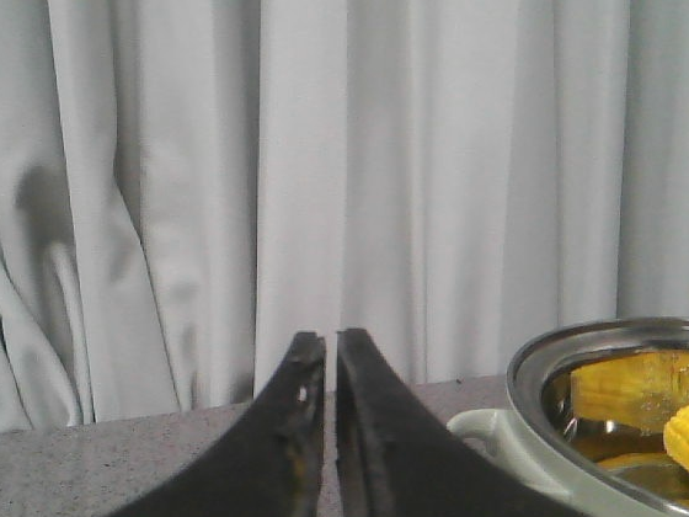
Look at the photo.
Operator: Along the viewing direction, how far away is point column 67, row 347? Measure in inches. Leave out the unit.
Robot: 23.0
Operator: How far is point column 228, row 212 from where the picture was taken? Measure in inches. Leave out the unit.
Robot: 22.1
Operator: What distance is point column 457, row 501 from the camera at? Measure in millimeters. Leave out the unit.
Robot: 62
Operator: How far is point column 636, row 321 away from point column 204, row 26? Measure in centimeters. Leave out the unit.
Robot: 41.1
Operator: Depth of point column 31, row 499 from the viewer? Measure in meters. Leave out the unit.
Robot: 0.463
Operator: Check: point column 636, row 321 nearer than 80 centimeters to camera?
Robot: Yes.
